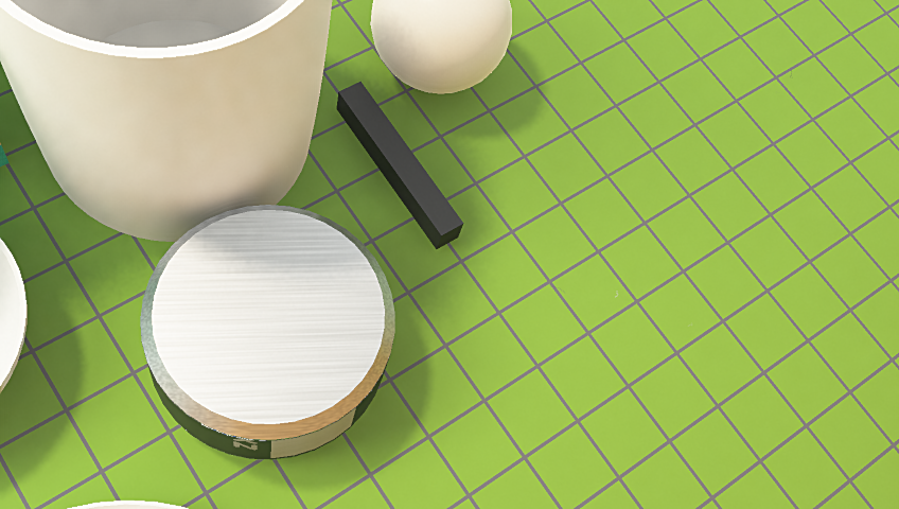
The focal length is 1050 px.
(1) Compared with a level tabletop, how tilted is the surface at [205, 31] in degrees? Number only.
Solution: 0
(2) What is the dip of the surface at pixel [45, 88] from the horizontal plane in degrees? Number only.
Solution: 90
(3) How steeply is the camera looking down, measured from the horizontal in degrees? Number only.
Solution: 64
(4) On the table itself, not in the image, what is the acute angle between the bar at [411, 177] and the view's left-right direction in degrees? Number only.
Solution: 55
